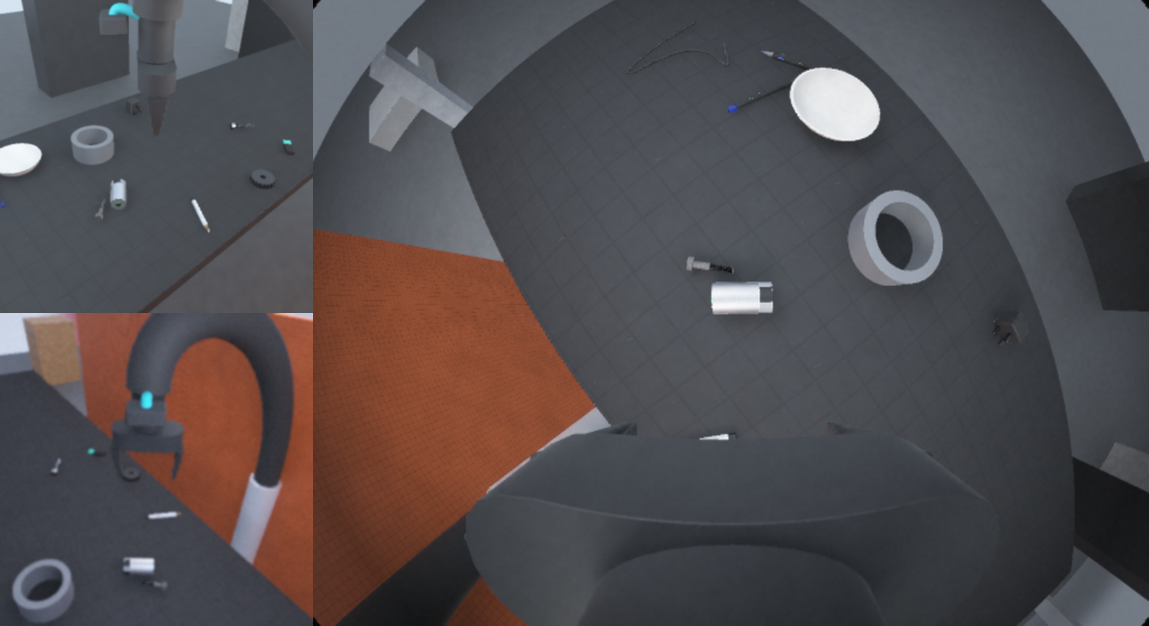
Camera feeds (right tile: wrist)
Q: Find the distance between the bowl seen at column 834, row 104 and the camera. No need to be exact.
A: 34 centimetres
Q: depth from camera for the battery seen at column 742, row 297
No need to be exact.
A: 32 centimetres
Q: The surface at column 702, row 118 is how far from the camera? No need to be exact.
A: 35 centimetres
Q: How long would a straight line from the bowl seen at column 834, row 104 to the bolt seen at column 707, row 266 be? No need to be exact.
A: 27 centimetres
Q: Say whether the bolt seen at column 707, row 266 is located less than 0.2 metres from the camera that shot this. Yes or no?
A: no
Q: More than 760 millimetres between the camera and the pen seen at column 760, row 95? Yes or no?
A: no
